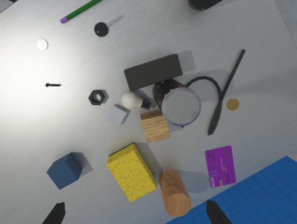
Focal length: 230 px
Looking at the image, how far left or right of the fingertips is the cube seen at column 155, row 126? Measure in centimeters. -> 3.6 cm right.
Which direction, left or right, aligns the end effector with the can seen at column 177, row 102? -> Right.
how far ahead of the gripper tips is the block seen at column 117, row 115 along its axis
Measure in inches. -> 11.2 in.
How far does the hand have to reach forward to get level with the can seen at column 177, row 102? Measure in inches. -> 6.5 in.
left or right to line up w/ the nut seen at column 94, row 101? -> Left.
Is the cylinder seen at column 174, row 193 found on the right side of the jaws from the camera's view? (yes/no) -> Yes.
